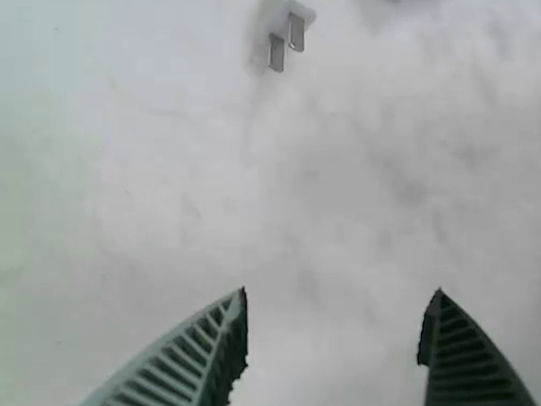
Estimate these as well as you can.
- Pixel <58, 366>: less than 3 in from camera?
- no
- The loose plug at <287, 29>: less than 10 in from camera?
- yes
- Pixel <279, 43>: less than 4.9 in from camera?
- no
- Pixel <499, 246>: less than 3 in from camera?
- no
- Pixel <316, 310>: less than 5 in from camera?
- no
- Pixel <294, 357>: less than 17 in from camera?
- yes
